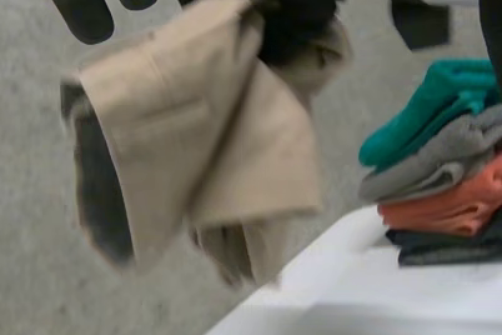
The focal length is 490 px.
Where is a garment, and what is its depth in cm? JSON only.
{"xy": [455, 154], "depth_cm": 56.4}
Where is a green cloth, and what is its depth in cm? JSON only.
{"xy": [458, 88], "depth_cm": 54.9}
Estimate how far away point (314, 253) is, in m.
0.867
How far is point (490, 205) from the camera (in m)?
0.559
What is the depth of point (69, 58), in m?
0.707
